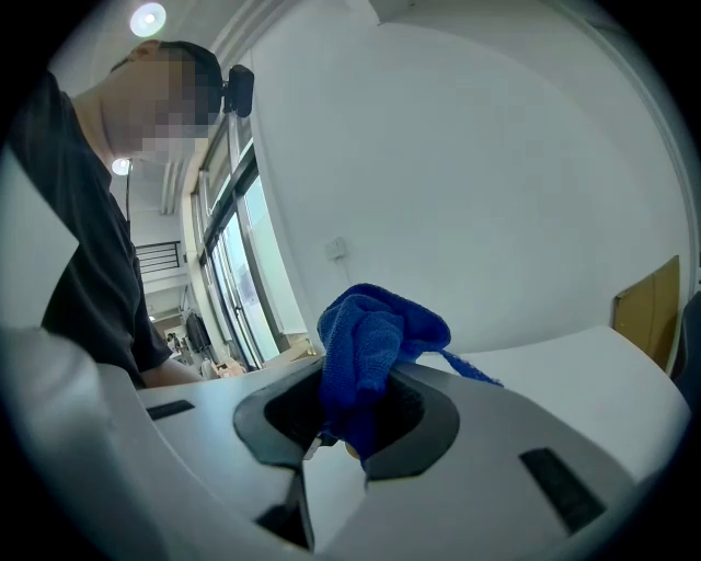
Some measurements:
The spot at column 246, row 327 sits 2.065 metres from the camera.
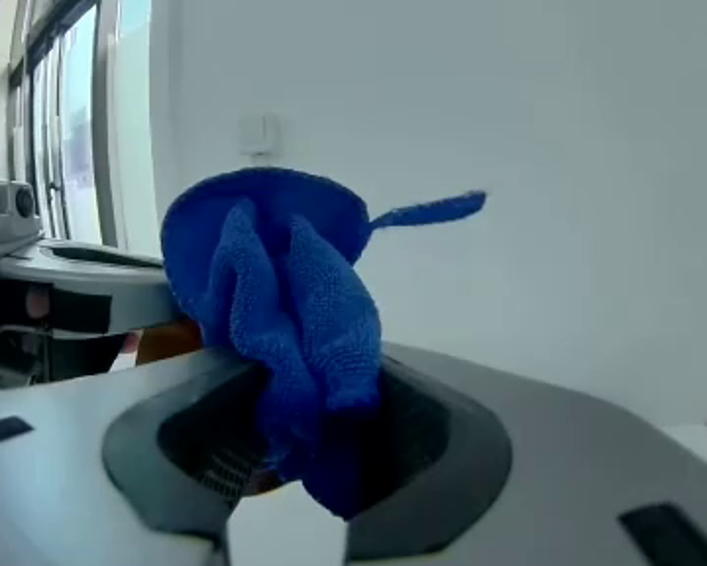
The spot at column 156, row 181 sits 0.657 metres from the camera.
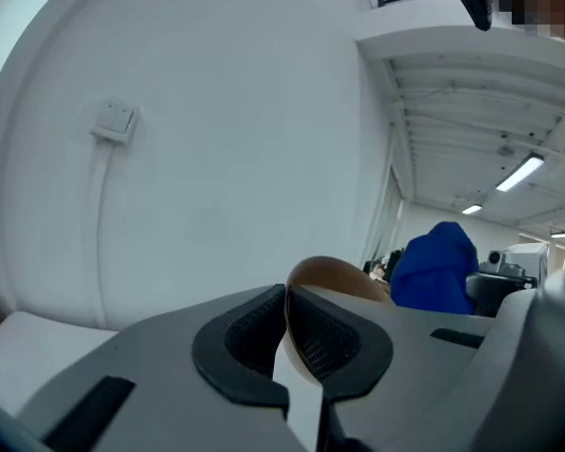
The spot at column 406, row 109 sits 1.268 metres from the camera.
